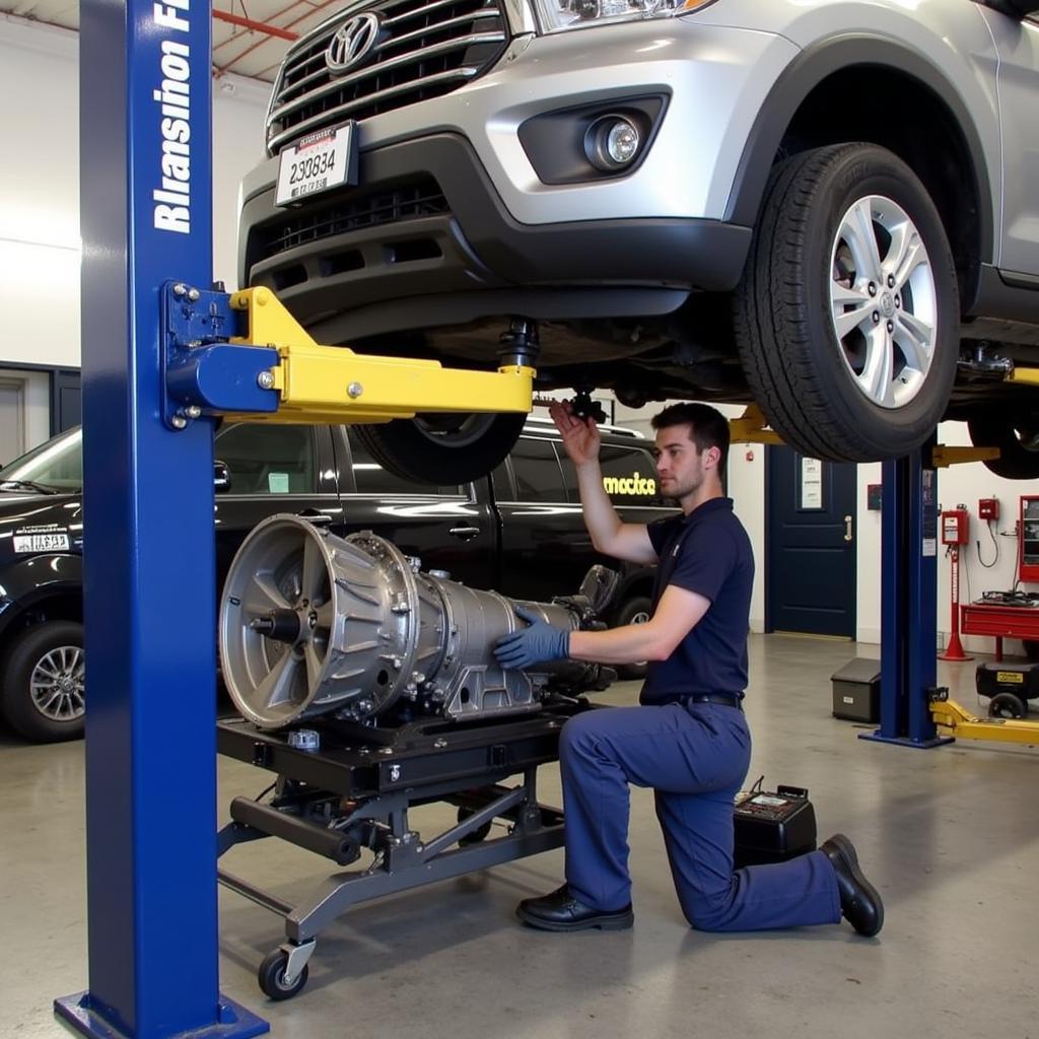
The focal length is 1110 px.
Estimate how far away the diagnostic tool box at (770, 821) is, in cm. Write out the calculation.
Endpoints: (761, 776), (761, 865)
Real span ≈ 23.4 cm
Apparent span = 865 − 776 = 89 px
Depth = focal length × real span ÷ apparent span = 1110 × 23.4 ÷ 89 = 291.8 cm
